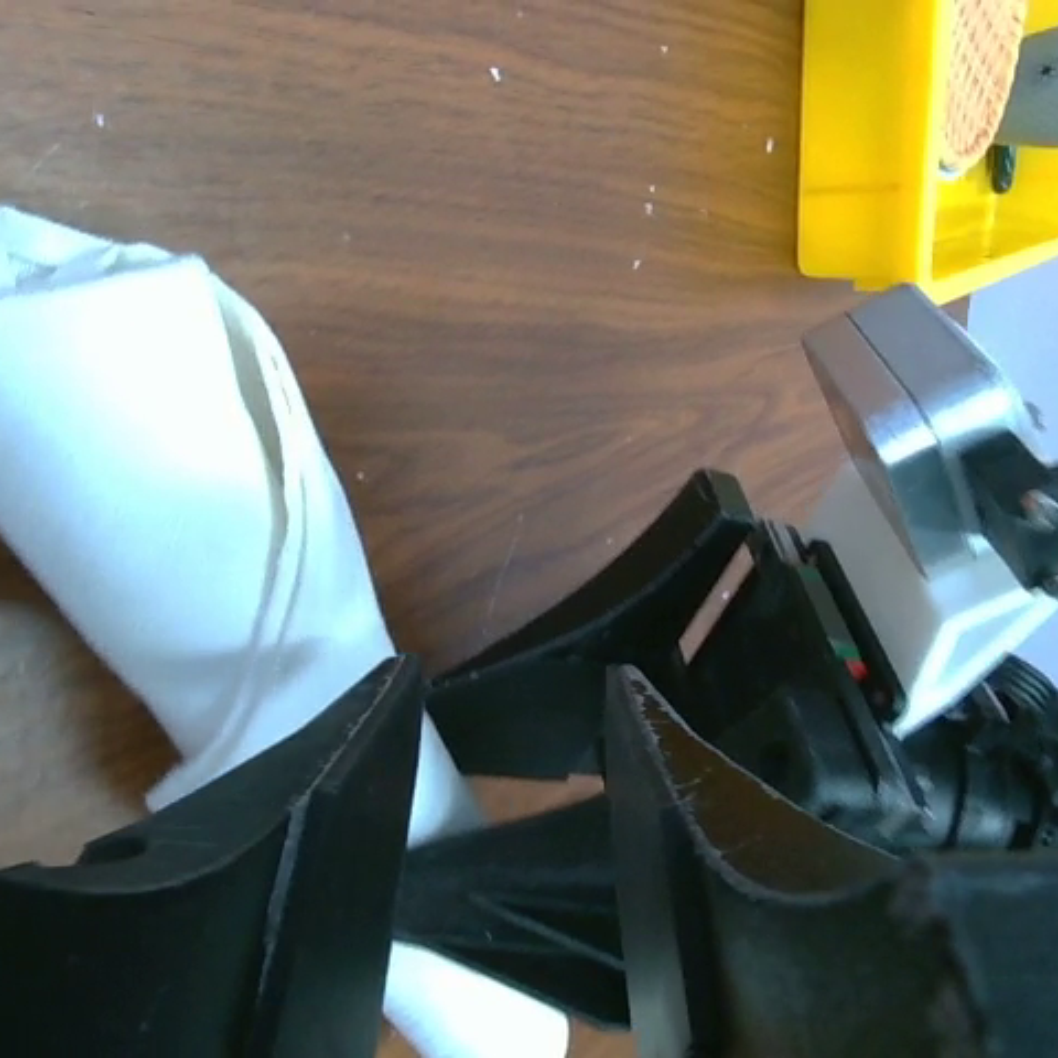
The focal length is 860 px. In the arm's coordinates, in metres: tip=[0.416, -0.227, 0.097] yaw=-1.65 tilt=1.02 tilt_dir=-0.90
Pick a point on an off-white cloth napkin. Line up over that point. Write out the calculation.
Off-white cloth napkin: at (106, 397)
Spot straight below the gripper: (351, 624)
Offset right in the image ≈ -0.043 m
Offset up in the image ≈ 0.048 m
Image right, in the arm's axes = (cos(yaw), sin(yaw)) = (cos(-1.65), sin(-1.65)) = (-0.079, -0.997)
Image up, in the arm's axes = (-sin(yaw), cos(yaw)) = (0.997, -0.079)
Move = offset right × image right + offset up × image up = -0.043 × (-0.079, -0.997) + 0.048 × (0.997, -0.079) = (0.051, 0.039) m
New position = tip + move = (0.416, -0.227) + (0.051, 0.039) = (0.467, -0.188) m
Length of the move = √(0.051² + 0.039²) = 0.064 m
Lined up already (within 0.02 m)? 0.064 ≥ 0.02, so no
